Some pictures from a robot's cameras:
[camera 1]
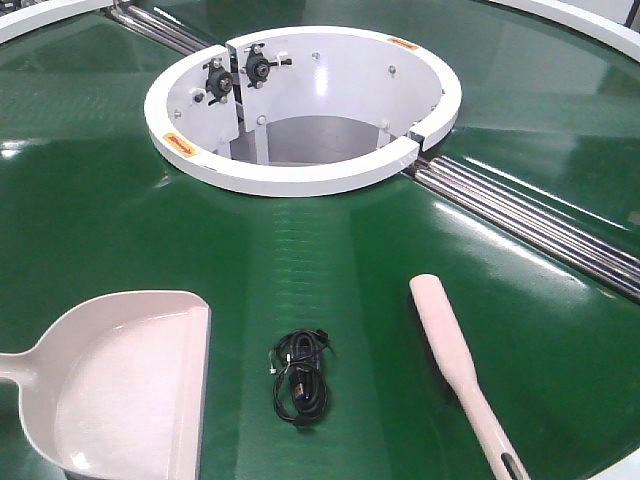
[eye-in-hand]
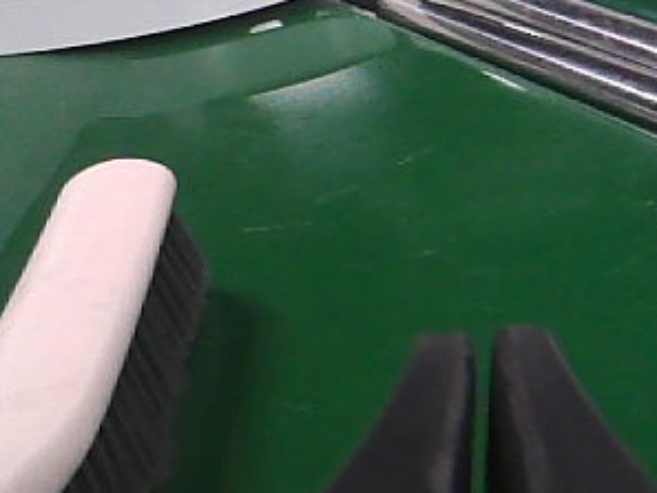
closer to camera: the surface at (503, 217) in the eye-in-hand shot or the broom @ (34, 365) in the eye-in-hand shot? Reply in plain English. Of the surface at (503, 217) in the eye-in-hand shot and the broom @ (34, 365) in the eye-in-hand shot, nearest the camera position is the broom @ (34, 365) in the eye-in-hand shot.
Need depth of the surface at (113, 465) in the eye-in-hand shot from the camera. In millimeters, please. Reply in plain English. The surface at (113, 465) in the eye-in-hand shot sits 312 mm from the camera.
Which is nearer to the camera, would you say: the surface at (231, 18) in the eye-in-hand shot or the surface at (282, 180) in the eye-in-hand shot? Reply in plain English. Between the surface at (282, 180) in the eye-in-hand shot and the surface at (231, 18) in the eye-in-hand shot, the nearer to the camera turns out to be the surface at (282, 180) in the eye-in-hand shot.
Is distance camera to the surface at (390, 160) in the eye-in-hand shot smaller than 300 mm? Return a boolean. False
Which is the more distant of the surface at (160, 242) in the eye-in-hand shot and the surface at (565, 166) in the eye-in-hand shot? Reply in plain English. Out of the surface at (160, 242) in the eye-in-hand shot and the surface at (565, 166) in the eye-in-hand shot, the one further from the camera is the surface at (565, 166) in the eye-in-hand shot.
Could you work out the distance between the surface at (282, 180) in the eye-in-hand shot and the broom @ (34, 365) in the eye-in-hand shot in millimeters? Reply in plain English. A string stretched from the surface at (282, 180) in the eye-in-hand shot to the broom @ (34, 365) in the eye-in-hand shot would measure 191 mm.
